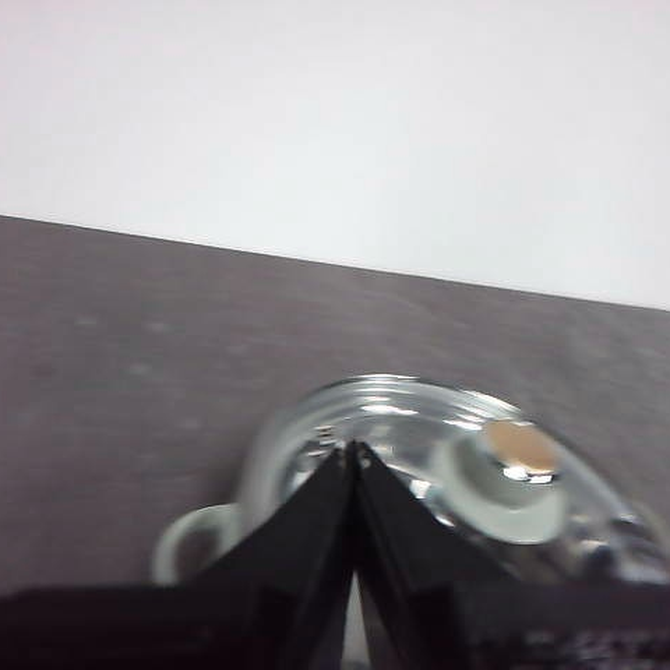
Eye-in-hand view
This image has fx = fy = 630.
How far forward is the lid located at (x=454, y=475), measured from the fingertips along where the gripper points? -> 14.9cm
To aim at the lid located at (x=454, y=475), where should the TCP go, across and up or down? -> 4.9cm right / 9.9cm down
